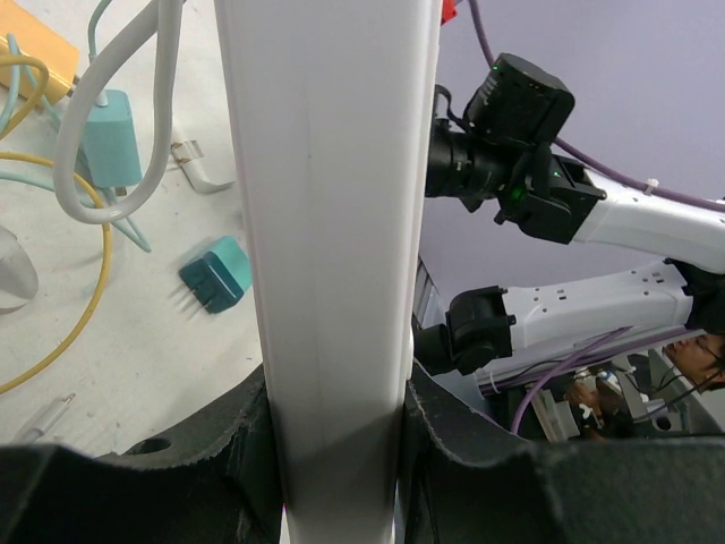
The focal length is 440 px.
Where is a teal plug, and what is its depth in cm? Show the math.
Location: (109, 135)
Endpoints: (103, 107), (117, 187)
Size in pixels = sqrt((117 - 103)**2 + (187 - 107)**2) = 81 px
True size ~ 4.5 cm
Distance = focal length * true size / size in pixels = 440 * 4.5 / 81 = 24.4 cm
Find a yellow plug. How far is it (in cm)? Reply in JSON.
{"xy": [39, 42], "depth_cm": 24.8}
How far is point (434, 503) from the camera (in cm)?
6.4
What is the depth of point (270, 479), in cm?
9.9
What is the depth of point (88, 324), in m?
0.235
